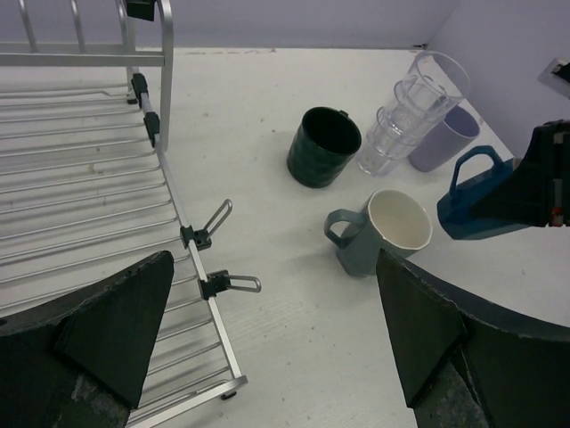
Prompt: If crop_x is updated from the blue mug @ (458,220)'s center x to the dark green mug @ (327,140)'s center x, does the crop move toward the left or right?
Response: left

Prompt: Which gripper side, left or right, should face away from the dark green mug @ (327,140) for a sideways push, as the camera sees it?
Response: left

